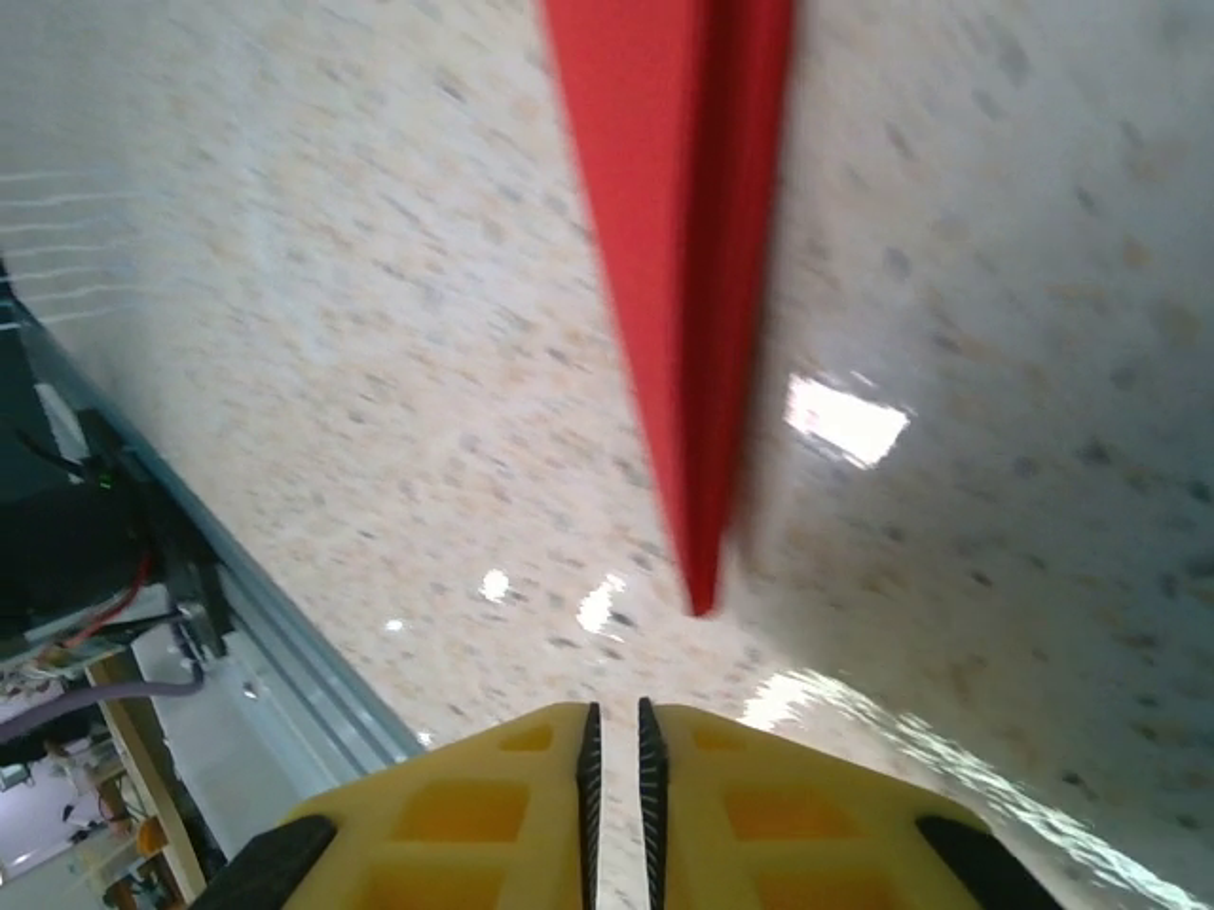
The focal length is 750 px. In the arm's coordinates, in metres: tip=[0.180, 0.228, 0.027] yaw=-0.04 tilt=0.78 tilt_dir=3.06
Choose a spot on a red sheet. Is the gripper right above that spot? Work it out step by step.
Red sheet: pixel (672, 84)
Where the gripper would land: (734, 650)
Offset right in the image ≈ -0.010 m
Offset up in the image ≈ 0.074 m
Image right, in the arm's axes = (cos(yaw), sin(yaw)) = (cos(-0.04), sin(-0.04)) = (0.999, -0.040)
Image up, in the arm's axes = (-sin(yaw), cos(yaw)) = (0.040, 0.999)
Move = offset right · image right + offset up · image up = -0.010 · (0.999, -0.040) + 0.074 · (0.040, 0.999) = (-0.007, 0.074) m
New position = tip + move = (0.180, 0.228) + (-0.007, 0.074) = (0.173, 0.302) m
Distance to move = √((-0.007)² + 0.074²) = 0.074 m
Lined up (within 0.02 m)? 0.074 ≥ 0.02, so no
